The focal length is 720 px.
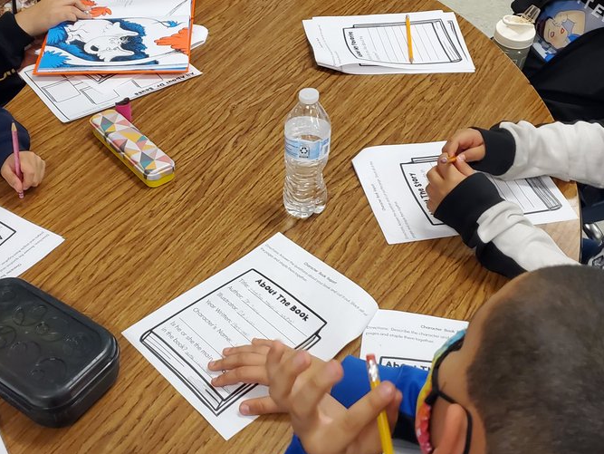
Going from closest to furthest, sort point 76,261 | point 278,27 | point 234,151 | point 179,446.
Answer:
point 179,446 → point 76,261 → point 234,151 → point 278,27

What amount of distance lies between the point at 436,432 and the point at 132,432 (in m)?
0.35

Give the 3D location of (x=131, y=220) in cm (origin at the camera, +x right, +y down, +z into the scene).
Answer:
(-25, -1, 105)

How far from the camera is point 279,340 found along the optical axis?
0.89 meters

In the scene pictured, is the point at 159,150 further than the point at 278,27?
No

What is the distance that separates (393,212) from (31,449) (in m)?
0.60

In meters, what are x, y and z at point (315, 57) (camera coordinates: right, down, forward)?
(0.02, -0.32, 1.38)

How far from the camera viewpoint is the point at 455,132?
1.23 meters

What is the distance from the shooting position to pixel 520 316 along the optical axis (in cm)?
58

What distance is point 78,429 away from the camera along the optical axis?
2.62 feet

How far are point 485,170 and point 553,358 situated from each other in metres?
0.63

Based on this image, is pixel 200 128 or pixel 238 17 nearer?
pixel 200 128

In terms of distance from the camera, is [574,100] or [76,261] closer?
[76,261]

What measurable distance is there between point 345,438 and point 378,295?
0.33 metres

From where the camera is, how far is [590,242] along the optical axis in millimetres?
1442

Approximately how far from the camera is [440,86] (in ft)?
4.40

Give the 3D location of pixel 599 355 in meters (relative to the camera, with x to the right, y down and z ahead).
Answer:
(0.20, 0.09, 0.53)

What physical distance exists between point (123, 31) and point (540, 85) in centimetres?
88

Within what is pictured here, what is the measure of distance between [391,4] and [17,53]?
797mm

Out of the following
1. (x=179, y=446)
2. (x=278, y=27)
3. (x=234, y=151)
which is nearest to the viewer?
(x=179, y=446)

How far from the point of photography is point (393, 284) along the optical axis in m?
0.99

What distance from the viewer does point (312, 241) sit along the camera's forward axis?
104 cm

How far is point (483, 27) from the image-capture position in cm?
285
